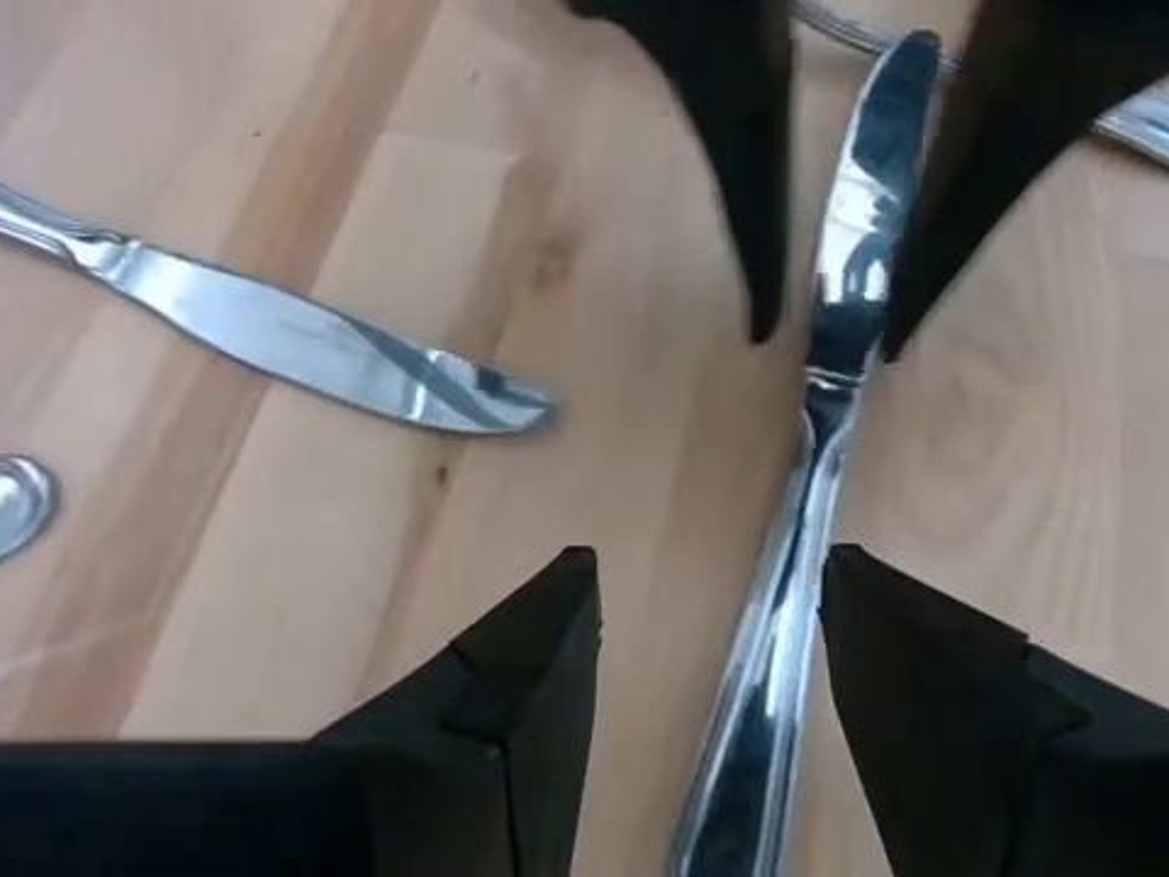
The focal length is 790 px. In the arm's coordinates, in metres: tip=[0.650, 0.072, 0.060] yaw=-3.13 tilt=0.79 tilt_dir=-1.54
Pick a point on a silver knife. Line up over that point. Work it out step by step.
Silver knife: pixel (281, 332)
Going straight down, the gripper lands at: (693, 647)
Gap right in the picture: about -0.093 m
Gap up in the picture: about 0.070 m
Picture right, in the arm's axes = (cos(yaw), sin(yaw)) = (cos(-3.13), sin(-3.13)) = (-1.000, -0.012)
Picture up, in the arm's axes = (-sin(yaw), cos(yaw)) = (0.012, -1.000)
Move = gap right * picture right + gap up * picture up = -0.093 * (-1.000, -0.012) + 0.070 * (0.012, -1.000) = (0.094, -0.069) m
Target = tip + move = (0.650, 0.072) + (0.094, -0.069) = (0.744, 0.003) m
Distance to move = sqrt(0.094^2 + (-0.069)^2) = 0.117 m
Lined up to begin with (within 0.02 m)? 0.117 >= 0.02, so no
